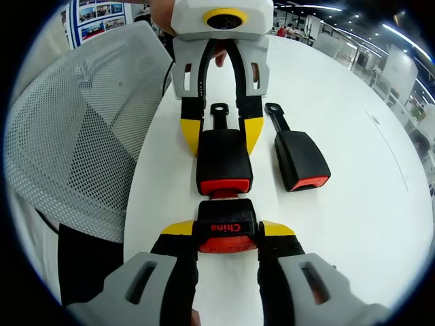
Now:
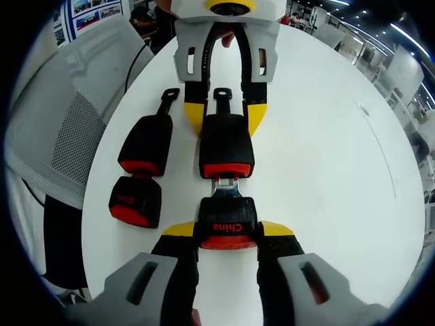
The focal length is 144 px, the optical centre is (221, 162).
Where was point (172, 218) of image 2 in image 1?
hidden
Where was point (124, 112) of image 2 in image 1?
[168, 123]
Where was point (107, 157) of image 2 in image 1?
[158, 175]
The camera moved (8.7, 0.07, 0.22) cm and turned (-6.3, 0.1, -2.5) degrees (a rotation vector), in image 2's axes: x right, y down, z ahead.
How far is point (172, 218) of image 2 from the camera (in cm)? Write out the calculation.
In image 1: hidden, so can't triangulate
Depth by eye ≈ 13.0 cm
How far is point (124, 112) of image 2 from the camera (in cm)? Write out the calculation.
In image 1: (168, 123)
Lens distortion: too large to triangulate
Depth by eye ≈ 19.6 cm
